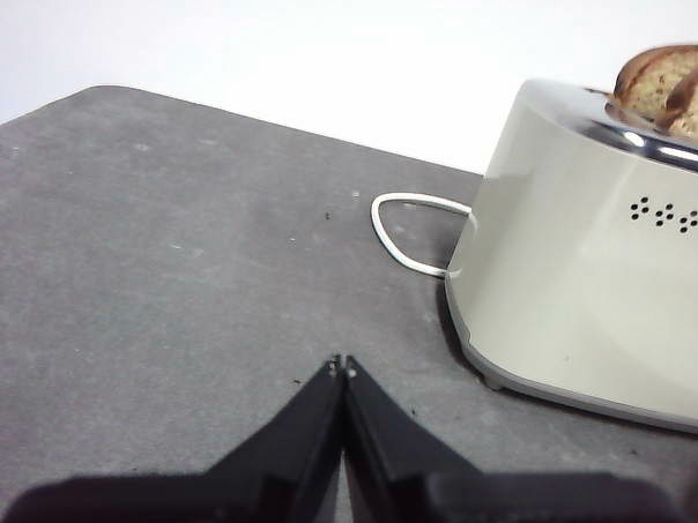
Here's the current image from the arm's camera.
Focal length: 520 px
How far is the bread at (647, 79) from the fingertips, broken down into sideways, up-down and forward-back?
1: left 194 millimetres, up 67 millimetres and forward 240 millimetres
2: right 194 millimetres, up 67 millimetres and forward 240 millimetres
3: left 194 millimetres, down 67 millimetres and forward 240 millimetres
4: right 194 millimetres, down 67 millimetres and forward 240 millimetres
Answer: 2
How far would the fingers have to move in a straight line to touch the boxy cream-beige toaster at (572, 275)?
1: 322 millimetres
2: 208 millimetres
3: 134 millimetres
4: 87 millimetres
Answer: 2
